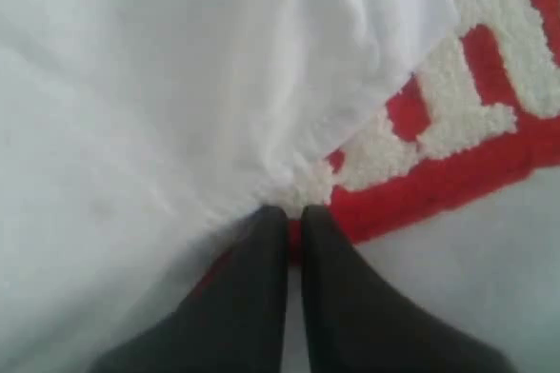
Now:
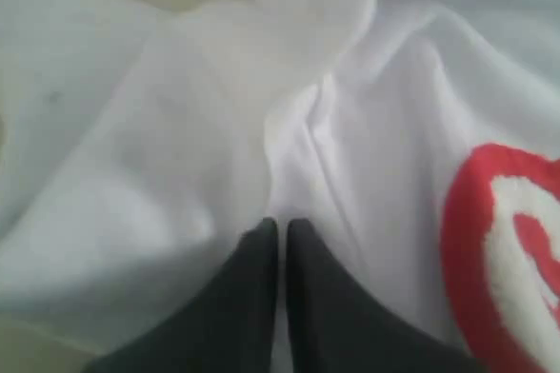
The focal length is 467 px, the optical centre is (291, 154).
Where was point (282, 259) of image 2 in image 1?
on the gripper
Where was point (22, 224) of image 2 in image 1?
out of view
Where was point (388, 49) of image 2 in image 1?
out of view
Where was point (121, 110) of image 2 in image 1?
out of view
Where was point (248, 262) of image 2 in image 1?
on the gripper
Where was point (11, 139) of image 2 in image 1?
out of view
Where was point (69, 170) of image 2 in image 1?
out of view
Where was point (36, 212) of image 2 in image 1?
out of view
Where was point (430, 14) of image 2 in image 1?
out of view
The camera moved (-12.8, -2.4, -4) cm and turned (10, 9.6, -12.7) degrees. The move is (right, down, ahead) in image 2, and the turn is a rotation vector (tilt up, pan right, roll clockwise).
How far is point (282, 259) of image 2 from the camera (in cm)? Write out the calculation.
Match in image 1: it moves with the camera, so can't triangulate
Estimated depth ≈ 10.0 cm
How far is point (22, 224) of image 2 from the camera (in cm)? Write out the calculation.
Match in image 1: out of view, so can't triangulate
Estimated depth ≈ 11.3 cm
